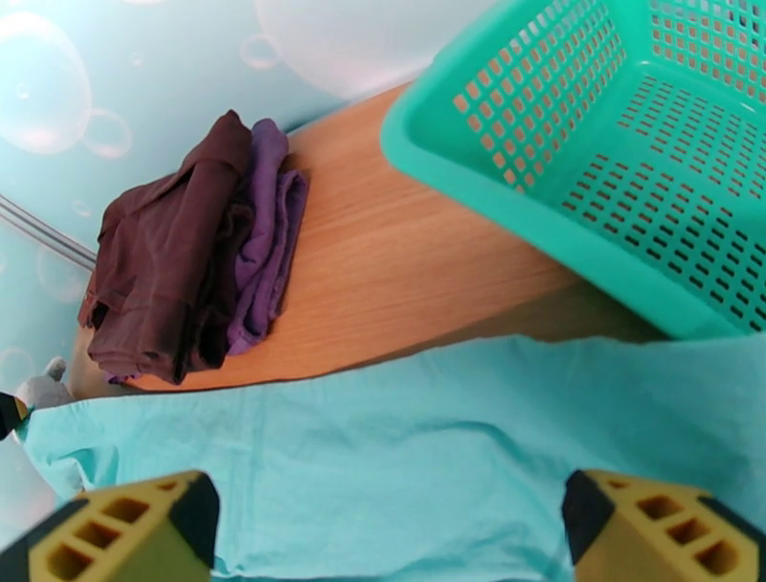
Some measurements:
Operator: Which side would I find the folded brown garment at (x=162, y=259) on relative to my fingers, left or right? Return JSON.
Robot: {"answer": "left"}
Operator: Does the purple cloth at (x=269, y=239) lie left or right of the jaws? Return JSON.
Robot: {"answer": "left"}
Operator: In the direction the gripper is pointing, how far off is the folded brown garment at (x=162, y=259)? Measure in inches. Return JSON.
Robot: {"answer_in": 7.5}
Operator: Is the purple cloth at (x=269, y=239) beyond where the jaws end up after a 4 inches advance along their pointing direction? Return JSON.
Robot: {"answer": true}
